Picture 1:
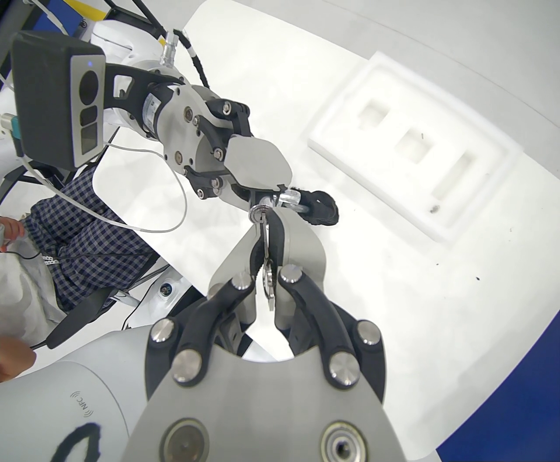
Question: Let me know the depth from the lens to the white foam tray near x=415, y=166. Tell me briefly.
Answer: Roughly 14.0 in from the viewpoint.

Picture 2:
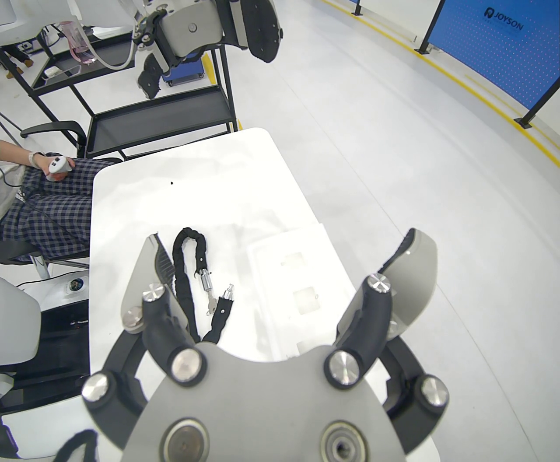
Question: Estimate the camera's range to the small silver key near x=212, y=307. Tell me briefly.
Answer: Looks like 18.5 in.

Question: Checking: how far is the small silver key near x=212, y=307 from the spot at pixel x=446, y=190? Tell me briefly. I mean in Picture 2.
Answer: Roughly 64.1 in in a straight line.

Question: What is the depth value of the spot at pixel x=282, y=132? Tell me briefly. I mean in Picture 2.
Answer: 63.4 in from the camera.

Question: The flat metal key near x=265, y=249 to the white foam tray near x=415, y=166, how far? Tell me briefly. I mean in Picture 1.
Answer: About 14.5 in.

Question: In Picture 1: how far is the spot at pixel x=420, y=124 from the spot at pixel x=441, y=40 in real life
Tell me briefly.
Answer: 41.2 in

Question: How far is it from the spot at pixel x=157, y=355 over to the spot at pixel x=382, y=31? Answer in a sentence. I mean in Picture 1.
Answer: That's roughly 57.8 in.

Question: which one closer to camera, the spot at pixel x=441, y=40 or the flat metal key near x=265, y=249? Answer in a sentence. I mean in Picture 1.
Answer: The nearer one is the flat metal key near x=265, y=249.

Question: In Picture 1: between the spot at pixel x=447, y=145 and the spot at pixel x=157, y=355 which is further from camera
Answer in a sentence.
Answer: The spot at pixel x=447, y=145 is farther.

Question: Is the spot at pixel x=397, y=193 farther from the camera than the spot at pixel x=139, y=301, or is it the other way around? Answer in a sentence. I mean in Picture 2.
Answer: My answer is the spot at pixel x=397, y=193.

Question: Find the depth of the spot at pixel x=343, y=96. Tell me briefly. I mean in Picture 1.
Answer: Close to 14.8 in.

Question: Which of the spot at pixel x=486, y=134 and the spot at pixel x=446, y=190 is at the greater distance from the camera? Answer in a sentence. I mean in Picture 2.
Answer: The spot at pixel x=486, y=134 is the farther one.

